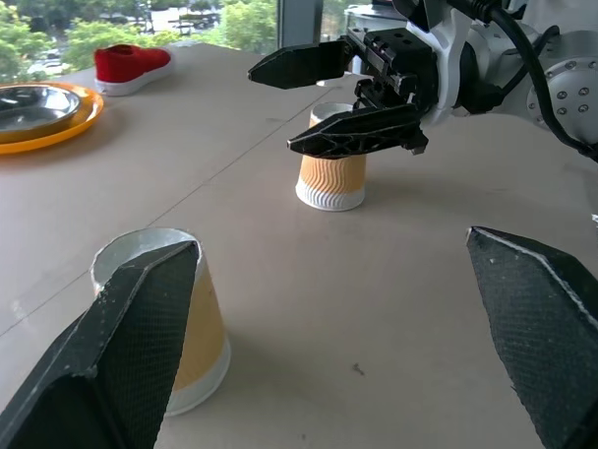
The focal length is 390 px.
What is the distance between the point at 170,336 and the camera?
80mm

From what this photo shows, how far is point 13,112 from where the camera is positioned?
47.8cm

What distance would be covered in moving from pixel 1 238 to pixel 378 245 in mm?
321

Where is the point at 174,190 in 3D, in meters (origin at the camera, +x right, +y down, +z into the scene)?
(-0.127, -0.035, 0.395)

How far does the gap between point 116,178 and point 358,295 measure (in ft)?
0.915

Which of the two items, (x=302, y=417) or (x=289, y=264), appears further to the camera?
(x=289, y=264)

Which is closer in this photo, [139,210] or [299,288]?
[299,288]

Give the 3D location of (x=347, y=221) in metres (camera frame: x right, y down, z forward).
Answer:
(0.046, -0.003, 0.372)

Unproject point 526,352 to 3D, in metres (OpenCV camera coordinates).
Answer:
(0.044, 0.025, 0.074)

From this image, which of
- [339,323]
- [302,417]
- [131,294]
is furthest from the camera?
[339,323]

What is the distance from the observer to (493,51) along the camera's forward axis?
24.8cm

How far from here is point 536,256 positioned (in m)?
0.074

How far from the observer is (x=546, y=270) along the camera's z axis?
0.072 metres

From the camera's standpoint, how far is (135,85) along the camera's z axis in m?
0.585

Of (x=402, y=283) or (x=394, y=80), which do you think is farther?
(x=402, y=283)

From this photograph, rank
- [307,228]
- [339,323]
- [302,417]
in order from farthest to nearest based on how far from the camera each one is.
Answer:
[307,228] > [339,323] > [302,417]

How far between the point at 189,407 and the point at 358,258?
0.177 metres

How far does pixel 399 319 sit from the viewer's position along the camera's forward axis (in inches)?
11.12

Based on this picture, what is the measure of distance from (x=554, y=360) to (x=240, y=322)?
0.224m

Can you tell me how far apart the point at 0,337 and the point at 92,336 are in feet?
0.825

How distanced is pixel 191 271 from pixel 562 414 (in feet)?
0.264

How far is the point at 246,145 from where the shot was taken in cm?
48.4

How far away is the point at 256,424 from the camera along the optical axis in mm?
216
